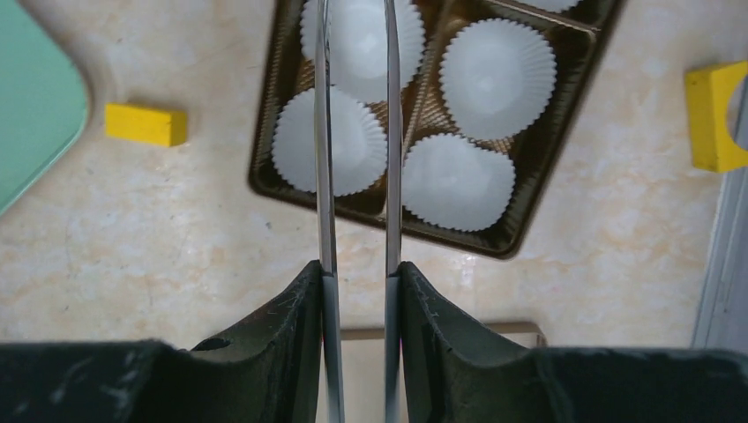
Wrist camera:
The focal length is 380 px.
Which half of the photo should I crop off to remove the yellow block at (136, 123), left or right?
Left.

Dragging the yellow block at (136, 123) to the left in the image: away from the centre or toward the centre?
Away from the centre.

